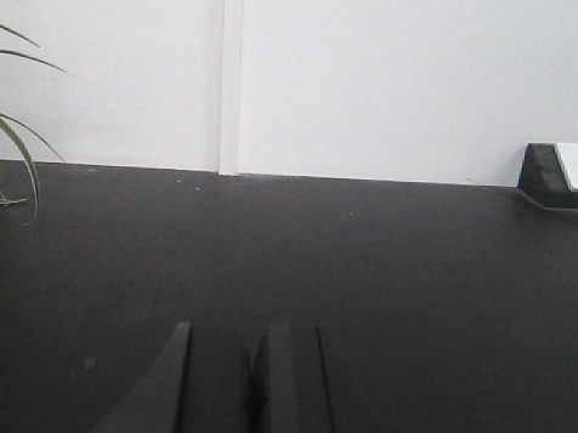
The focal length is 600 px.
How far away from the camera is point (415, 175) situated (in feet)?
2.95

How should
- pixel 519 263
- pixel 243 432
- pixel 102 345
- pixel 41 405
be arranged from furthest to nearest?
pixel 519 263 > pixel 102 345 > pixel 41 405 > pixel 243 432

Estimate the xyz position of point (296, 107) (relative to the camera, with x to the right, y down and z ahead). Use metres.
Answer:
(0.011, -0.155, 0.848)

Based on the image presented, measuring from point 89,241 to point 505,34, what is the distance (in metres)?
0.61

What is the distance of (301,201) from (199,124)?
19.5cm

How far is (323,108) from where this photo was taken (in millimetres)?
852

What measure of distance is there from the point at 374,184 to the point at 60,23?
1.568 feet

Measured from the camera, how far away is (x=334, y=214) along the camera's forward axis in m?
0.74

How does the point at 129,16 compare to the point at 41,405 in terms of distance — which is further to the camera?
the point at 129,16

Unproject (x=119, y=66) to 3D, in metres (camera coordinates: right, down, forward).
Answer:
(-0.229, -0.205, 0.803)

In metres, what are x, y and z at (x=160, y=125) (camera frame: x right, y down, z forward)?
(-0.181, -0.129, 0.838)

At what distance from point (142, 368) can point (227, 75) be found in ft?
1.65

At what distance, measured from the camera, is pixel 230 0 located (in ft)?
2.57

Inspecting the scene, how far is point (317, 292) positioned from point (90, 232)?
26.0 centimetres

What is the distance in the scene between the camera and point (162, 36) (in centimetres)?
79.4

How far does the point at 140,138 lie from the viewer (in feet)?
2.77

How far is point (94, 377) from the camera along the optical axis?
0.40 m

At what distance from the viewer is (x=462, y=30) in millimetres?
826

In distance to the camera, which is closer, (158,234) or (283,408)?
(283,408)

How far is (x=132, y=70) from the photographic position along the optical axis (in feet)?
2.65

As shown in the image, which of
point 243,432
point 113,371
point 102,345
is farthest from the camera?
point 102,345

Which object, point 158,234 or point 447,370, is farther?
point 158,234

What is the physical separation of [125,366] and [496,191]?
0.62 meters
